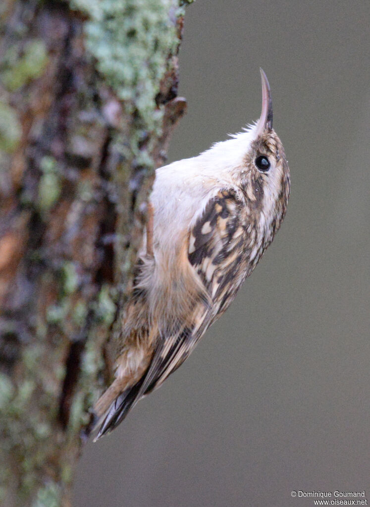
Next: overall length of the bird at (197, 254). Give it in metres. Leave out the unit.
0.120
